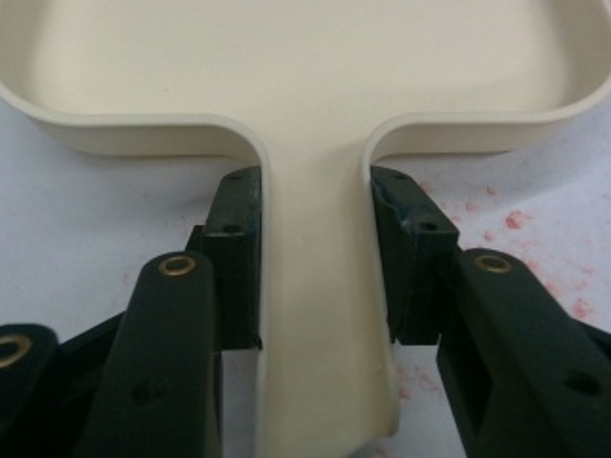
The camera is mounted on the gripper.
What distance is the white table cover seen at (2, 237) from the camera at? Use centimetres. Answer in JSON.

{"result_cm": 12}

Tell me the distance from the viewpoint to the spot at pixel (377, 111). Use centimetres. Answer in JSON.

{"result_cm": 12}

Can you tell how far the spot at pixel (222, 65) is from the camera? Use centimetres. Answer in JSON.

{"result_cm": 12}

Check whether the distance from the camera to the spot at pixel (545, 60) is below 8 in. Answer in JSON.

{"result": true}

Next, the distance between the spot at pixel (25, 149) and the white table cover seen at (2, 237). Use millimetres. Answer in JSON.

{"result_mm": 29}

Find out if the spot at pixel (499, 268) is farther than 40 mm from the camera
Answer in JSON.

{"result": true}

